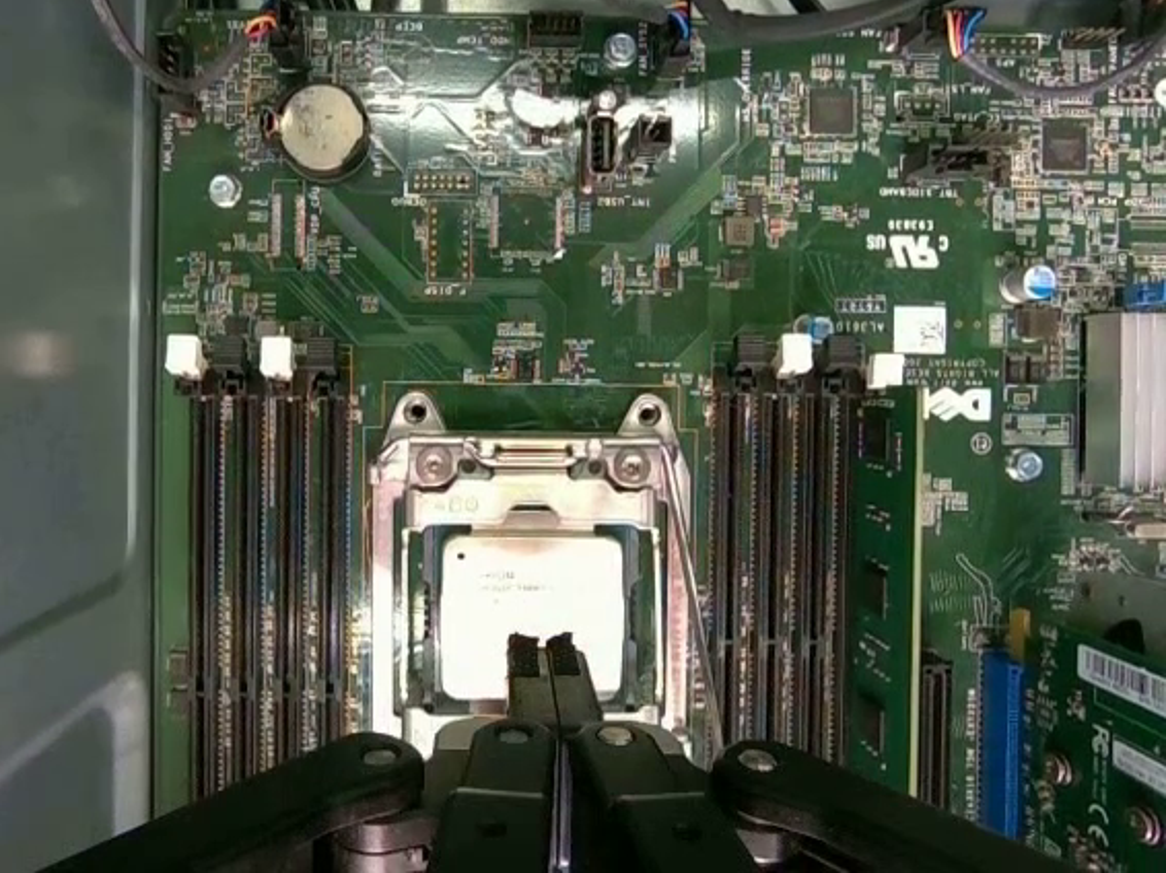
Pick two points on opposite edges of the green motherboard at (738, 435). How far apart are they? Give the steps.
Real size ≈ 23.0 cm
Edges: (160, 401), (1122, 458)
Size in the image = √((1122 - 160)² + (458 - 401)²) = 964 px
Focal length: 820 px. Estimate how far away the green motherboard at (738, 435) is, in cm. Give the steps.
Distance = focal length · real size / size in the image = 820 · 23.0 / 964 = 19.6 cm
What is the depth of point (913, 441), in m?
0.17
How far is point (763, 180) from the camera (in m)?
0.20
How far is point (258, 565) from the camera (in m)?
0.20
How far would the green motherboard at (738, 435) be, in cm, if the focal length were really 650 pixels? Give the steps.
Distance = focal length · real size / size in the image = 650 · 23.0 / 964 = 15.5 cm
